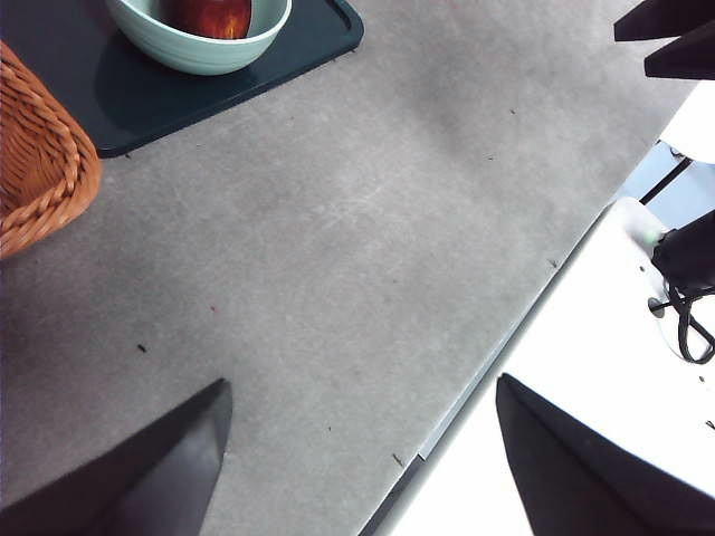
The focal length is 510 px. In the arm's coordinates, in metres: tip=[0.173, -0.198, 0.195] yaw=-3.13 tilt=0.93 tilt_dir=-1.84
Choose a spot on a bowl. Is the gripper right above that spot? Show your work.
Bowl: pixel (191, 50)
Where the gripper would land: (251, 485)
Error right in the image ≈ -0.070 m
Error up in the image ≈ 0.238 m
Image right, in the arm's axes = (cos(yaw), sin(yaw)) = (cos(-3.13), sin(-3.13)) = (-1.000, -0.012)
Image up, in the arm's axes = (-sin(yaw), cos(yaw)) = (0.012, -1.000)
Move = error right · image right + error up · image up = -0.070 · (-1.000, -0.012) + 0.238 · (0.012, -1.000) = (0.073, -0.237) m
Target = tip + move = (0.173, -0.198) + (0.073, -0.237) = (0.246, -0.435) m
Length of the move = √(0.073² + (-0.237)²) = 0.248 m
Lined up (within 0.02 m)? 0.248 ≥ 0.02, so no
